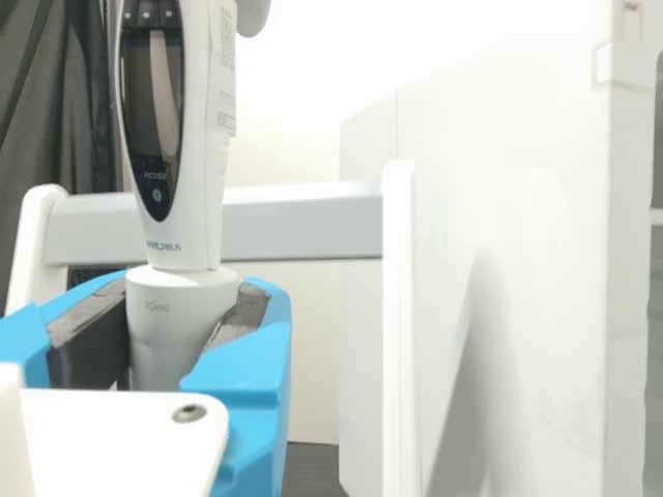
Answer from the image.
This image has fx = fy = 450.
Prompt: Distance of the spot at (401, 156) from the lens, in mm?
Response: ~409 mm

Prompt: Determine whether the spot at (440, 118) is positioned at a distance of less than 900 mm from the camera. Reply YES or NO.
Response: YES

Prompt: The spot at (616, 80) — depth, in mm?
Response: ~224 mm

